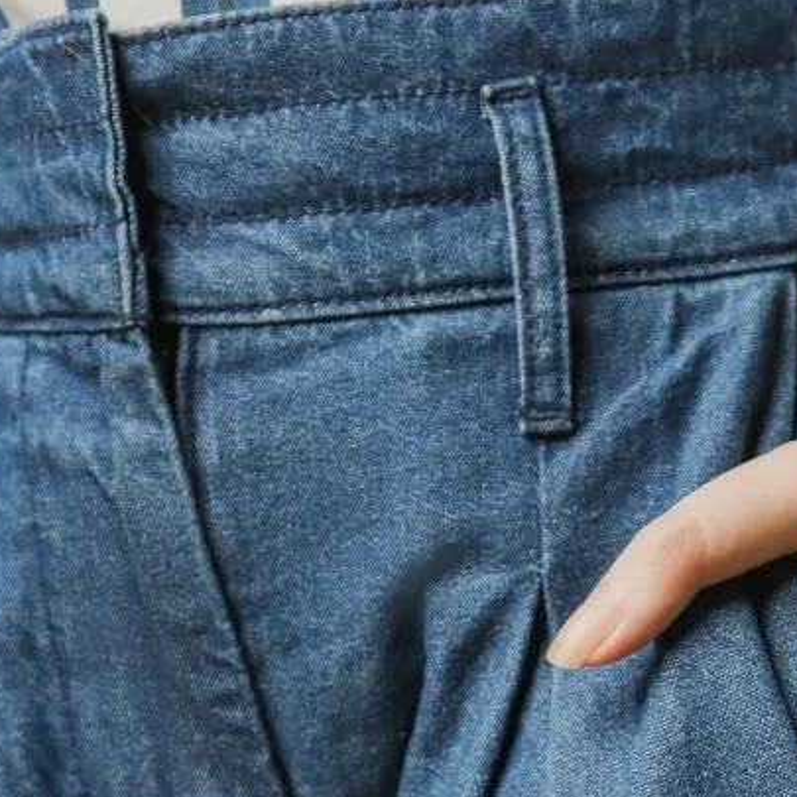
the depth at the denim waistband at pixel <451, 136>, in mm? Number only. 877
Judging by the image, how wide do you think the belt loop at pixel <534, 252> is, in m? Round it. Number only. 0.01
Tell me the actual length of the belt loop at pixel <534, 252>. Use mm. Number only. 70
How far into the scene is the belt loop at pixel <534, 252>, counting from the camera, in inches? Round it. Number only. 34
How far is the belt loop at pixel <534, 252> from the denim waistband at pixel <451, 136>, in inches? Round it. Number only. 1
